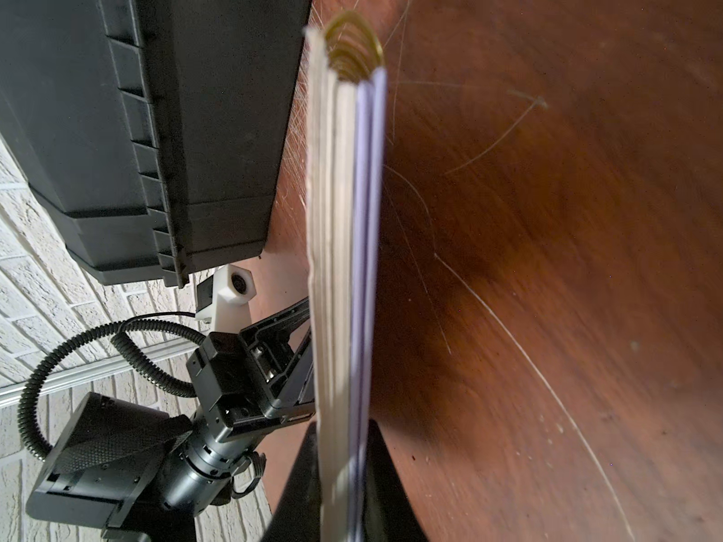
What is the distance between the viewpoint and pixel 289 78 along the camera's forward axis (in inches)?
8.17

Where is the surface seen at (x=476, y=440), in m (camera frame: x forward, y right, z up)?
(0.141, 0.051, -0.071)

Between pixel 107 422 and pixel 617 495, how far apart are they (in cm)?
26.8

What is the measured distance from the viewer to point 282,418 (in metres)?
0.23

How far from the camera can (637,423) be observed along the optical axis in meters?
0.09

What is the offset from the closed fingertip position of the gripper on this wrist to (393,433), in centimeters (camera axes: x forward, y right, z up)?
(10.2, 2.4, -4.8)

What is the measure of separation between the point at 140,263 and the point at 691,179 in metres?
0.35

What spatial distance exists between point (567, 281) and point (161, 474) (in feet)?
0.91

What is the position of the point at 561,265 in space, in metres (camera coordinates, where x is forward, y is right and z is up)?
(0.098, 0.062, 0.002)

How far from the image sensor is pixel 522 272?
4.30 inches

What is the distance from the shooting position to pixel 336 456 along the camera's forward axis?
0.07 meters

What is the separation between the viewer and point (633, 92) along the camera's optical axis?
0.08 m

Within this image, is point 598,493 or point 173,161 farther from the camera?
point 173,161

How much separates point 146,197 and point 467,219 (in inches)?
8.96

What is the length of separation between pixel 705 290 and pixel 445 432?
11.6cm

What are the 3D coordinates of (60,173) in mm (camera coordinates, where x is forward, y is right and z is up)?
(184, -193, 58)

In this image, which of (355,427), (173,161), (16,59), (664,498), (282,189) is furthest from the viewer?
(282,189)

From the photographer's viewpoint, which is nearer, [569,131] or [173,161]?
[569,131]

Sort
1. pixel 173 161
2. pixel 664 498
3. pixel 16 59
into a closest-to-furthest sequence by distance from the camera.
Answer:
pixel 664 498
pixel 16 59
pixel 173 161

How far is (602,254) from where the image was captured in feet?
0.29

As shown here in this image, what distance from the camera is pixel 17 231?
412mm

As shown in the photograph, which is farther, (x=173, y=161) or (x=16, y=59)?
(x=173, y=161)

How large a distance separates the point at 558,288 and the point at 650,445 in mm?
45

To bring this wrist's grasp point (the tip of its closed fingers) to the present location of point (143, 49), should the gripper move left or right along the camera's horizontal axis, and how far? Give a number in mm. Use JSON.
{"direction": "left", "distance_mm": 104}

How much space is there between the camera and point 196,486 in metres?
0.22

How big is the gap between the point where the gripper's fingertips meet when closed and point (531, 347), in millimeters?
70

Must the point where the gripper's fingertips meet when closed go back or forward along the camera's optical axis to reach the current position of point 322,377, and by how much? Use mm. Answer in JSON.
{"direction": "back", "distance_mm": 29}
